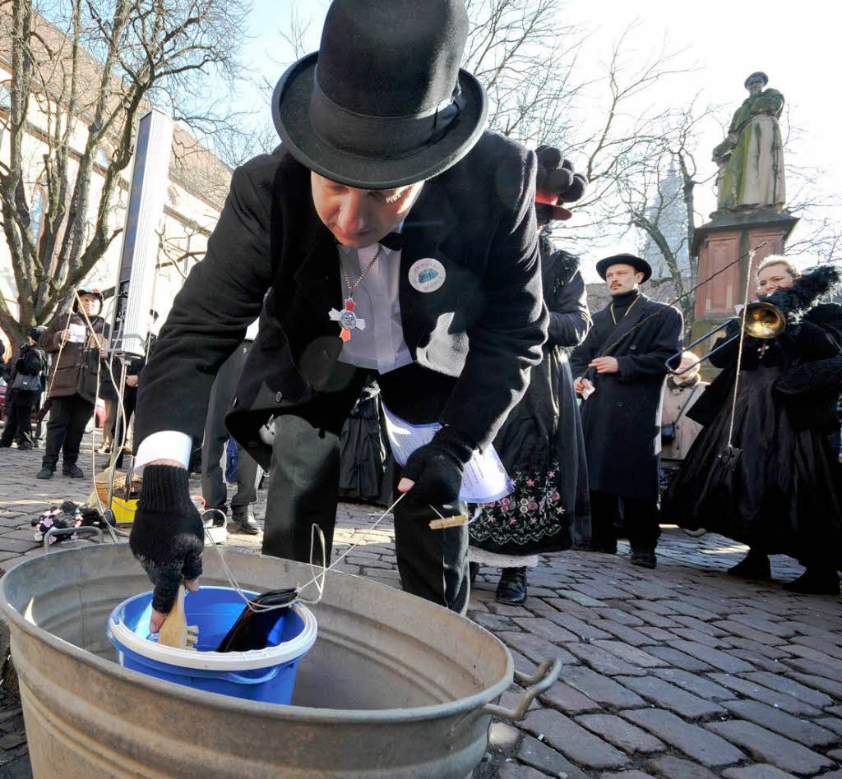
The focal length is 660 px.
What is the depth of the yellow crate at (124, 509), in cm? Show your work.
Endpoints: (117, 496), (117, 526)
Real span ≈ 17.7 cm
Span in the image = 526 − 496 = 30 px
Distance = focal length × real span / span in the image = 660 × 17.7 / 30 = 389.4 cm
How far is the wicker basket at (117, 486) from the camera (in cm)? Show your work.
Endpoints: (94, 486), (140, 486)
Real span ≈ 29.0 cm
Span in the image = 140 − 94 = 46 px
Distance = focal length × real span / span in the image = 660 × 29.0 / 46 = 416.1 cm
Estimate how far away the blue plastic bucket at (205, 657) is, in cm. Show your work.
Endpoints: (110, 615), (305, 656)
Real span ≈ 34.2 cm
Span in the image = √((305 − 110)² + (656 − 615)²) = 199 px
Distance = focal length × real span / span in the image = 660 × 34.2 / 199 = 113.4 cm
